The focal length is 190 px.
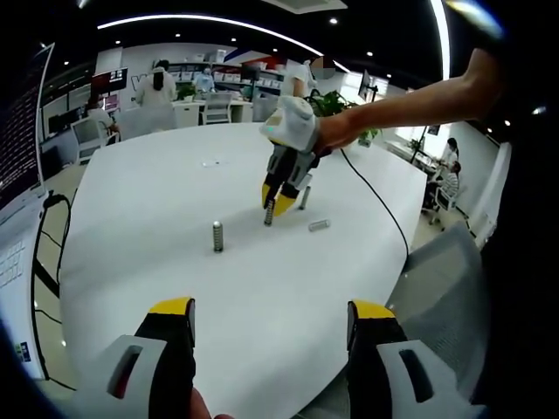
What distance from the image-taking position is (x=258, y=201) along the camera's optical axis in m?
0.43

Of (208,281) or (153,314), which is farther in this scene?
(208,281)

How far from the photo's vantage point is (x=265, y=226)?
0.36m

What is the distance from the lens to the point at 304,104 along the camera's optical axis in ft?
0.71

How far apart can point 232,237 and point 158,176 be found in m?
0.32

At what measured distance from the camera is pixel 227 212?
0.38m

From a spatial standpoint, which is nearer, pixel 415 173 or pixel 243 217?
pixel 243 217

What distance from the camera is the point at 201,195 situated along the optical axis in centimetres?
40.9

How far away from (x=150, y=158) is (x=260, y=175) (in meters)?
0.42

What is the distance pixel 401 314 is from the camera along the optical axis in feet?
0.86

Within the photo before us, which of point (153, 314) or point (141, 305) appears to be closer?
point (153, 314)

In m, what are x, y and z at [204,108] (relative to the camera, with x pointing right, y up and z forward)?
(-1.119, 1.742, 2.416)

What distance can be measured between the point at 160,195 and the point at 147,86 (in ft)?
7.39

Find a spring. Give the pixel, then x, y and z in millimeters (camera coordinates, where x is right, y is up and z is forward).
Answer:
[269, 211], at (-11, 12, 346)

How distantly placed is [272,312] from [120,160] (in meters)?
0.74

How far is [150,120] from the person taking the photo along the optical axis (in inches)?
35.65

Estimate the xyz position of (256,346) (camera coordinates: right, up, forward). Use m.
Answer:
(-0.023, -0.158, 0.185)

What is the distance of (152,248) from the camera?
0.867ft
